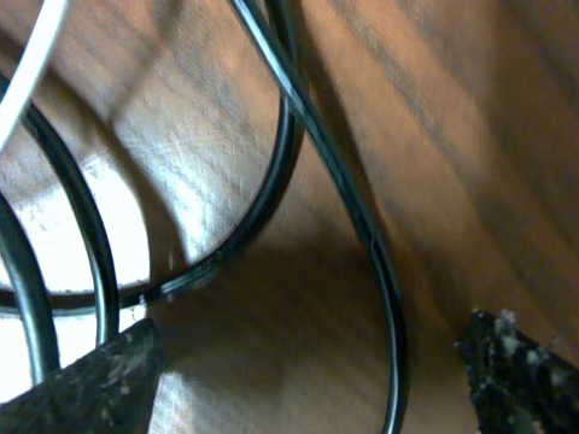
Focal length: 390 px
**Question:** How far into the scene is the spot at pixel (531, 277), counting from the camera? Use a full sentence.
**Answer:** The photo places the spot at pixel (531, 277) at a depth of 3.6 inches.

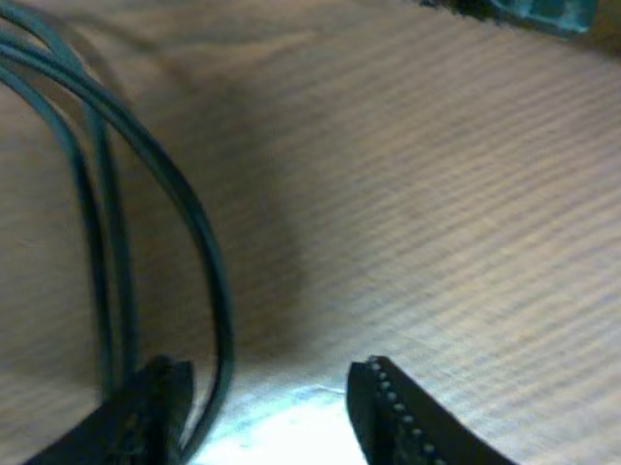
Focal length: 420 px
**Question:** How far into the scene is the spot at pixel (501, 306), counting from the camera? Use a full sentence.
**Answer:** The photo places the spot at pixel (501, 306) at a depth of 5.6 inches.

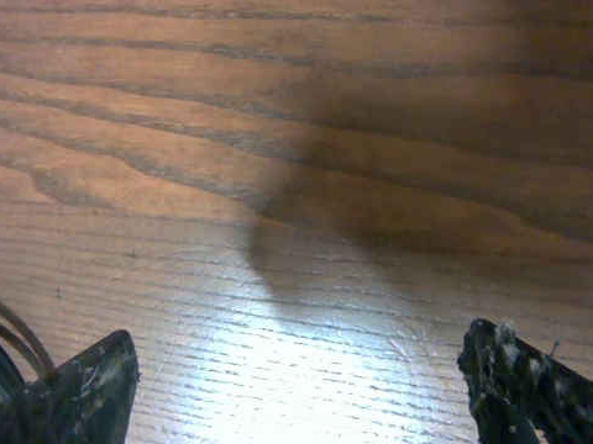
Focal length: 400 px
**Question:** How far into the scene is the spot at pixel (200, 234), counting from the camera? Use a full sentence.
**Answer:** The photo places the spot at pixel (200, 234) at a depth of 5.7 inches.

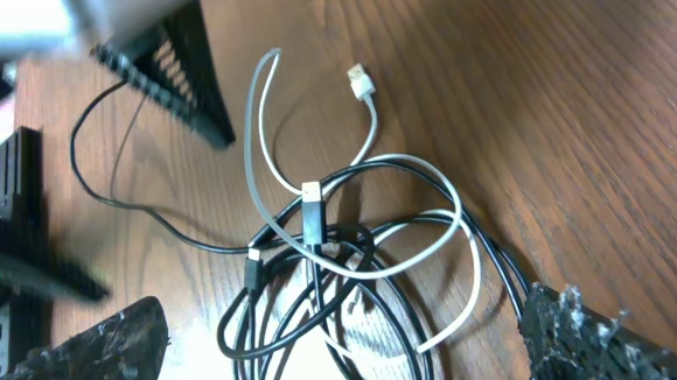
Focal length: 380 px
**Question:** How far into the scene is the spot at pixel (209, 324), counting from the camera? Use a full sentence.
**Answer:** The photo places the spot at pixel (209, 324) at a depth of 11.0 inches.

